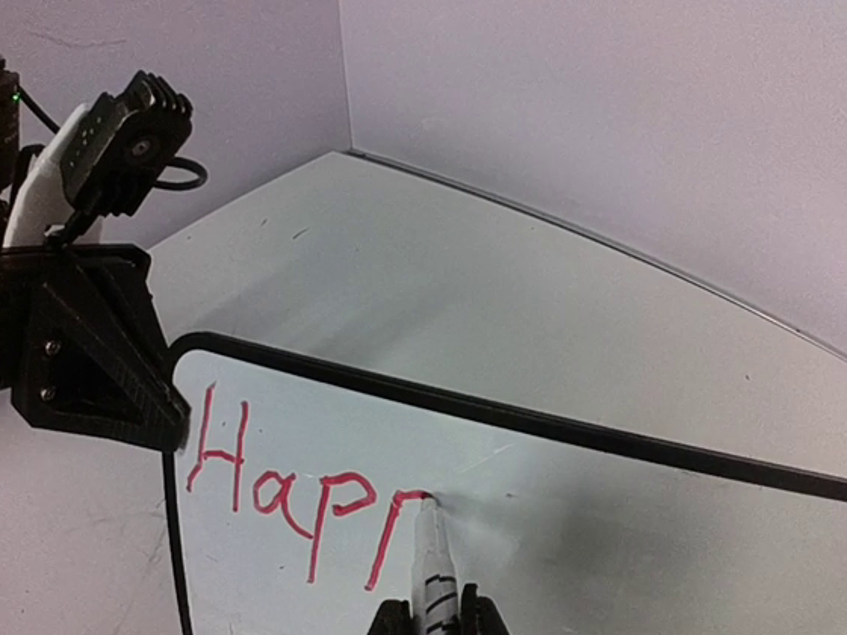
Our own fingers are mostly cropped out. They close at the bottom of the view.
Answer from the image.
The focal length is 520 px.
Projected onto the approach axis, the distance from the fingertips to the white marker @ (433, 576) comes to 0.011 m.
